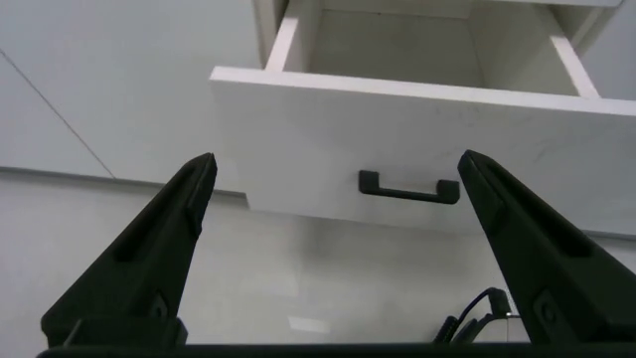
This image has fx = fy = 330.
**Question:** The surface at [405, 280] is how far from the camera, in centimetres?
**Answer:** 72.0

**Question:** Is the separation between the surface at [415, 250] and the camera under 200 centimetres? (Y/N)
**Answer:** Y

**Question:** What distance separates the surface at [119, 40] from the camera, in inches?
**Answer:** 14.5

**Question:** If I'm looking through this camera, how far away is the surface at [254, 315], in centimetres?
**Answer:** 71.1

